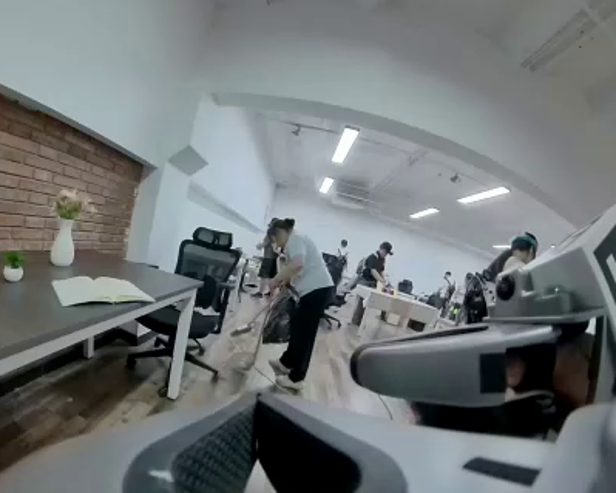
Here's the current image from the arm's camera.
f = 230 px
Operator: Give the depth of the point at column 328, row 218 relative to the camera. Write numbers in words.
Robot: Eighteen feet.
Operator: What's the distance to the point at column 98, row 428 from the camera position? Write numbers in words.
Robot: Two feet.
Operator: What is the depth value of the point at column 99, row 112? Write numbers in words.
Robot: Three feet.
